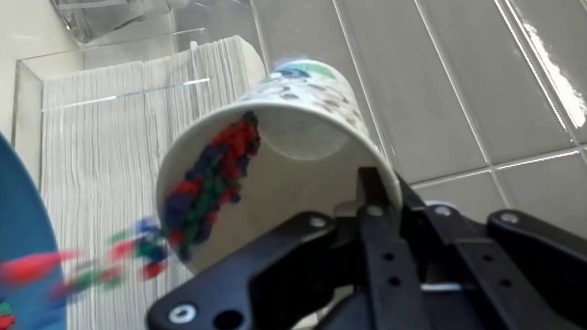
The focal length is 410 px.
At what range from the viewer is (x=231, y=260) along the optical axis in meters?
0.104

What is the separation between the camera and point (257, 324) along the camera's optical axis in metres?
0.096

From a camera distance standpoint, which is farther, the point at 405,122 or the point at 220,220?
the point at 405,122

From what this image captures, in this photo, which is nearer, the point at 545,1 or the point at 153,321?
the point at 153,321

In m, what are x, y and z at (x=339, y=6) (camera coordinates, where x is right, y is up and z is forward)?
(0.057, 0.195, 0.496)

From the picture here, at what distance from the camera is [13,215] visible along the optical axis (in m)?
0.201

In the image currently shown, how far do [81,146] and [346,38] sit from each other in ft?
1.011

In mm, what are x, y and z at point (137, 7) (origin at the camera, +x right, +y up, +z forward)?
(-167, 169, 439)

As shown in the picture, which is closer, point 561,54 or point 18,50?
point 18,50

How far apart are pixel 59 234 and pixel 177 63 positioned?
16.2 cm

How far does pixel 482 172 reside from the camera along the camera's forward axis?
0.422 metres

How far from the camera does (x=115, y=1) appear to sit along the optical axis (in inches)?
17.07

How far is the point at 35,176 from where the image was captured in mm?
317

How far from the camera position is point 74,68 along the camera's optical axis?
0.431 meters

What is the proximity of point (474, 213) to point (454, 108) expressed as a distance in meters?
0.118

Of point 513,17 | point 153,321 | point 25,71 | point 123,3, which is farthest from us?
point 513,17

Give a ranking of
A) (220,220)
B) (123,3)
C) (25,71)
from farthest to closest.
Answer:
(123,3)
(25,71)
(220,220)

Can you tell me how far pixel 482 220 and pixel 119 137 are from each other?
346 millimetres

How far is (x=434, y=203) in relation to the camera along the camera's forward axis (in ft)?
0.443

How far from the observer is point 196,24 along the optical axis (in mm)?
491

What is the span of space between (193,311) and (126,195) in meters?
0.250

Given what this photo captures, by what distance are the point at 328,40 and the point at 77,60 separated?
279 mm

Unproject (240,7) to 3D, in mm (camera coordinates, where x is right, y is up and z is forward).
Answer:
(-64, 193, 498)
